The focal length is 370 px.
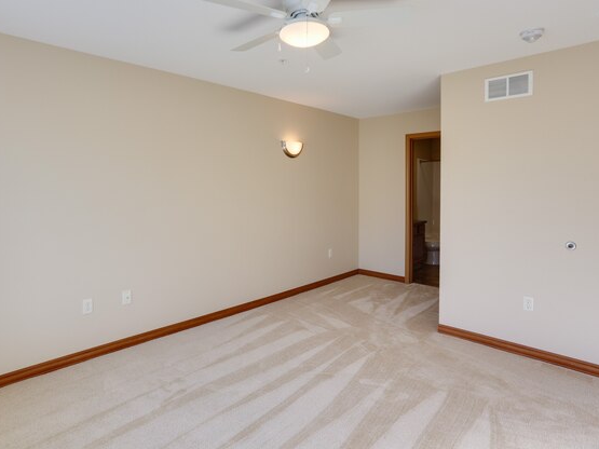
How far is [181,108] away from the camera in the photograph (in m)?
3.46

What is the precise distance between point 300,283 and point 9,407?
3193mm

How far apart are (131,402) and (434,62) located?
3.42 m

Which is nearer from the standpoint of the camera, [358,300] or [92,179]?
[92,179]

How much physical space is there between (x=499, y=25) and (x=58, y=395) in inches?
150

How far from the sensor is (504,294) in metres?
3.24

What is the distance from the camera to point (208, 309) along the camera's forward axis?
3.80 metres

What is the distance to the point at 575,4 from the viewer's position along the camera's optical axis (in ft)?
7.21

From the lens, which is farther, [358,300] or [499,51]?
[358,300]

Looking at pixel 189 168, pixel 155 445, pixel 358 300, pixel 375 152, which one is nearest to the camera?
pixel 155 445

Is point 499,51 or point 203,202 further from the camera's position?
point 203,202

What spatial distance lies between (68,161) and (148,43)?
1077mm

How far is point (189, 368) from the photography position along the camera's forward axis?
9.19 ft

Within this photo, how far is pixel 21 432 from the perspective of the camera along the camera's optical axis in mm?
2056

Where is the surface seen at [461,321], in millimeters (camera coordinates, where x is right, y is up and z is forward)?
(1499, -897, 3473)

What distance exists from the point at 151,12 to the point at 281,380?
2.55m

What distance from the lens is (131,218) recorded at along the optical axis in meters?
3.16

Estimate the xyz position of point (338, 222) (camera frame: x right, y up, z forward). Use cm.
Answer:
(56, 2, 537)

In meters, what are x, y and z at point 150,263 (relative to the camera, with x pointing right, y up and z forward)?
(-1.35, -0.36, 3.31)

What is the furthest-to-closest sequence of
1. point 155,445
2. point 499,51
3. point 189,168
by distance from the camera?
1. point 189,168
2. point 499,51
3. point 155,445

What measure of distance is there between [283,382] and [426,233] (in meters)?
5.35

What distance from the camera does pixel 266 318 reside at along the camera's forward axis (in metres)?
3.87

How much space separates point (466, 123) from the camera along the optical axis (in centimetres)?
335
